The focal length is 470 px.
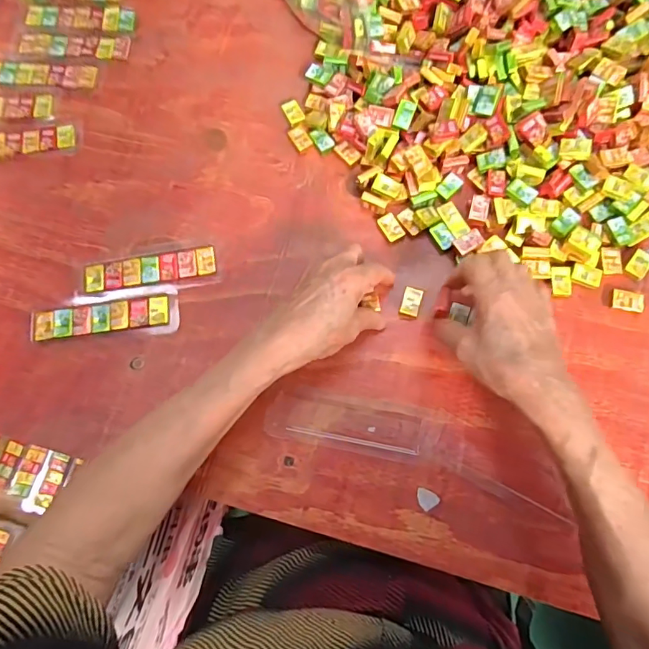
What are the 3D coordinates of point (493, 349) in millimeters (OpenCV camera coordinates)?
(116, 17, 321)

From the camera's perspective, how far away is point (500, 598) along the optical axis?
47.8 centimetres

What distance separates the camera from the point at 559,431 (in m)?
0.299

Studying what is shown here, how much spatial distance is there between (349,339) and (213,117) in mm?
283

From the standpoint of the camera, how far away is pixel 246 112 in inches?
18.87

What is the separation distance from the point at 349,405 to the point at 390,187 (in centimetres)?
20.5

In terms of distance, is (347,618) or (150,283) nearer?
(347,618)

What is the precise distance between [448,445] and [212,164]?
348 mm

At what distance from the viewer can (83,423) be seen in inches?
16.20

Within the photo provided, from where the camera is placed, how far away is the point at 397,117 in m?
0.446

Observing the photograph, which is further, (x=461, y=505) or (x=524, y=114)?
(x=524, y=114)

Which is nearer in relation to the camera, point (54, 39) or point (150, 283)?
point (150, 283)

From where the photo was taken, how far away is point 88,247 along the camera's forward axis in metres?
0.449

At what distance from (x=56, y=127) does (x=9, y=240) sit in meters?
0.126

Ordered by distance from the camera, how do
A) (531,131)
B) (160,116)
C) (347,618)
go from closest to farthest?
(347,618) → (531,131) → (160,116)

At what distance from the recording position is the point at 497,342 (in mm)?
320

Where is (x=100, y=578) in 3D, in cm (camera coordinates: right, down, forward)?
(-14.1, 16.0, 29.5)

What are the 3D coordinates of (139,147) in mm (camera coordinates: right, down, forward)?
(-188, -180, 477)

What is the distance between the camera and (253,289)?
17.04 inches

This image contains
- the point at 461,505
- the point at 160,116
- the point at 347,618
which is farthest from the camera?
the point at 160,116

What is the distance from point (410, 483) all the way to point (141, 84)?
476 millimetres

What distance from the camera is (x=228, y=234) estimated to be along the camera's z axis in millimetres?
445

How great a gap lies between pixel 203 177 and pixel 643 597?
1.551 ft
